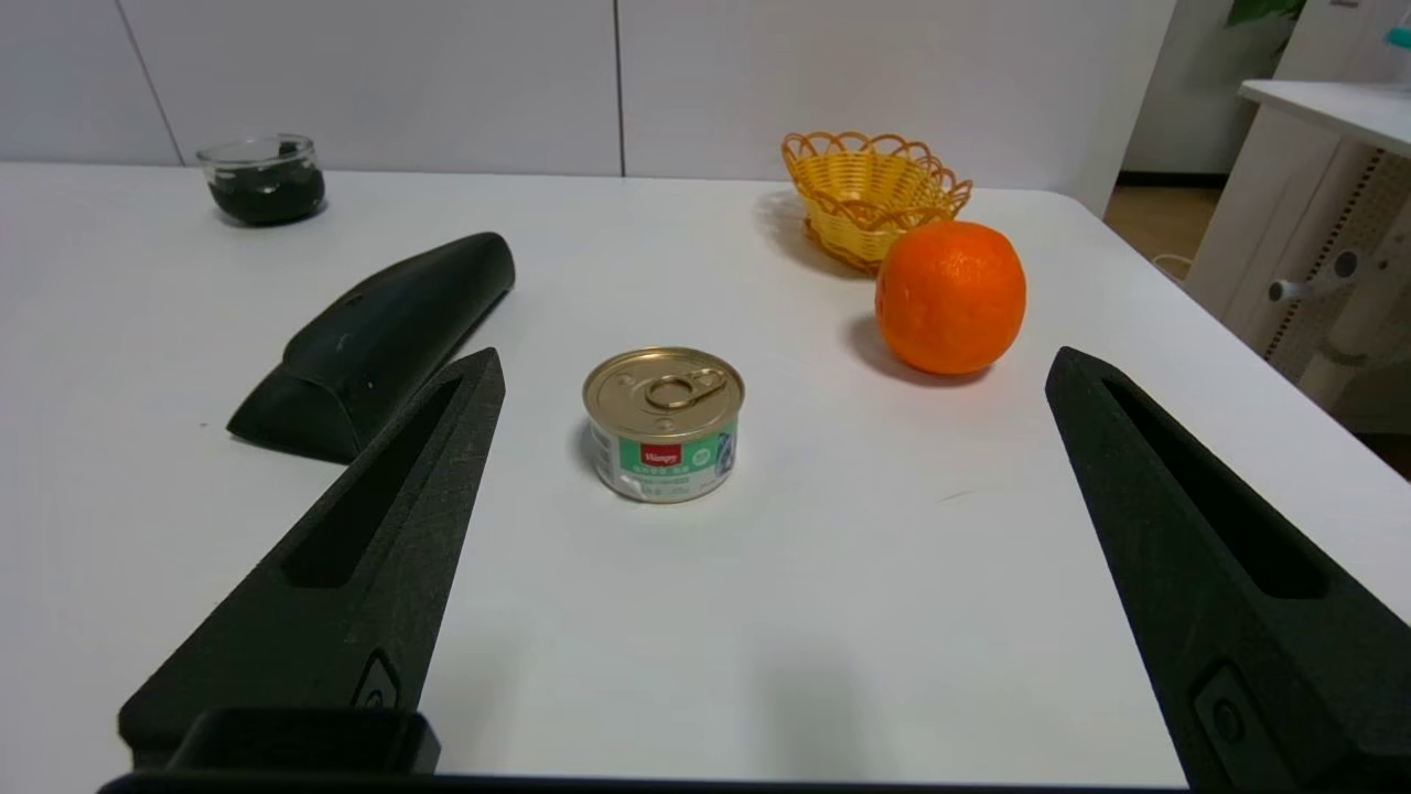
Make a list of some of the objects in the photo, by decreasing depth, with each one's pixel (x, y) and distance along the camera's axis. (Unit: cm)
1. yellow woven basket: [860, 193]; 56.8 cm
2. small glass bowl: [275, 179]; 51.5 cm
3. orange round object: [950, 297]; 33.6 cm
4. dark green plastic object: [347, 372]; 30.2 cm
5. small tin can: [664, 420]; 27.9 cm

